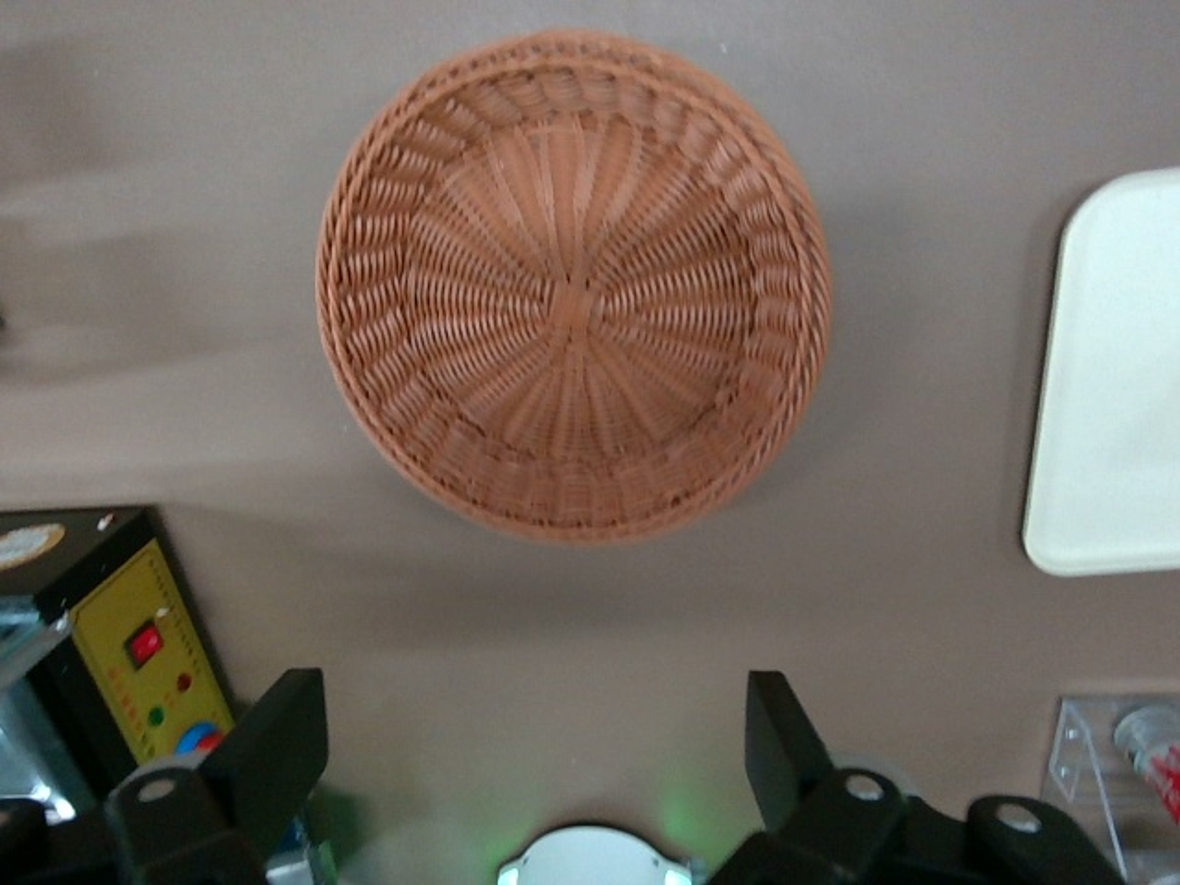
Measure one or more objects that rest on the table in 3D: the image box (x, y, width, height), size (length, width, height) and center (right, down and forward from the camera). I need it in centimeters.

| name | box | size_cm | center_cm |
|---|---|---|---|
| round wicker basket | [317, 31, 513, 511] | [28.2, 28.1, 5.9] | [-1.0, -7.7, 43.2] |

